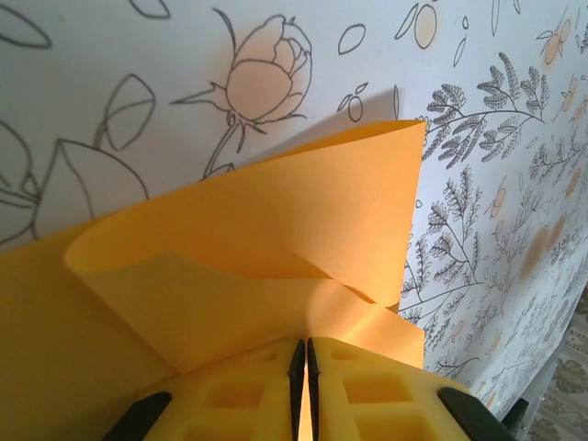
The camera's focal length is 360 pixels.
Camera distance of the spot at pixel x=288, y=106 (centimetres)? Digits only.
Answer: 6.6
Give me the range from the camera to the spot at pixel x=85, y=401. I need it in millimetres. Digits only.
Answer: 61
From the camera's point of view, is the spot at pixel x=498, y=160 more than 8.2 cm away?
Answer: Yep
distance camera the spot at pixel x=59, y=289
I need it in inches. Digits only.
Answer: 2.0
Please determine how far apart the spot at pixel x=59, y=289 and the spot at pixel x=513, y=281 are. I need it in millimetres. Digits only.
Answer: 243
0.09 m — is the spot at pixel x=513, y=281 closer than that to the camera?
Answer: Nope
